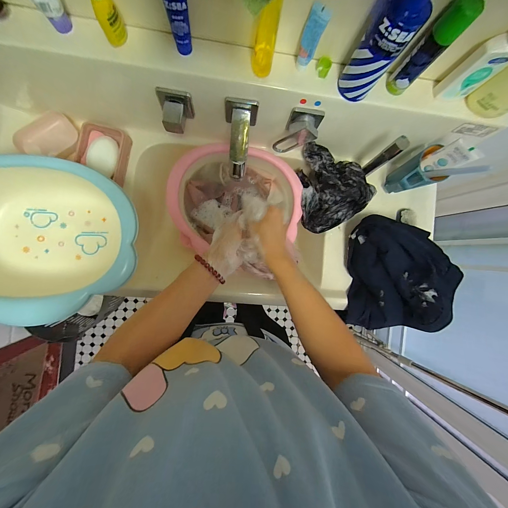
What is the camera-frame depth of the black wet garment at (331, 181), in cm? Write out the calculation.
Edges: (315, 142), (315, 234)
Actual span parallel to the image plane ≈ 20.3 cm
Span in the image = 234 - 142 = 92 px
Focal length ≈ 230 px
Depth = focal length × actual span / span in the image = 230 × 20.3 / 92 = 50.8 cm
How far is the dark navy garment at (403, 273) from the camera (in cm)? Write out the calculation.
Edges: (348, 273), (463, 273)
Actual span parallel to the image plane ≈ 25.7 cm
Span in the image = 463 - 348 = 115 px
Depth = focal length × actual span / span in the image = 230 × 25.7 / 115 = 51.4 cm
